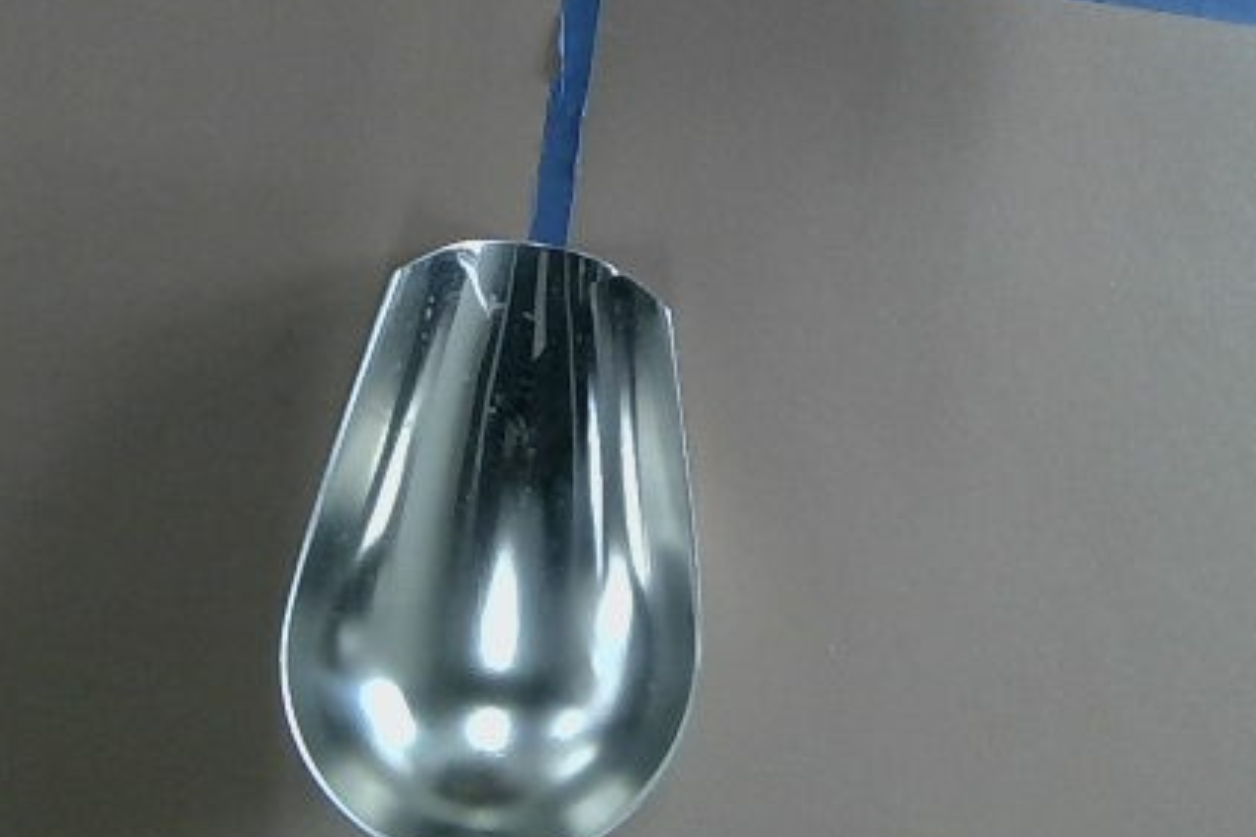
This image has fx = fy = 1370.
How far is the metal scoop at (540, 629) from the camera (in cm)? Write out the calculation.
Actual size: about 9.8 cm
Edges: (283, 629), (696, 629)
Size in the image = 696 - 283 = 413 px
Distance = focal length * actual size / size in the image = 1370 * 9.8 / 413 = 32.5 cm
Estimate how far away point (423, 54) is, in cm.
35.7
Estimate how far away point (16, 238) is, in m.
0.352
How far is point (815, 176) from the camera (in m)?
0.362
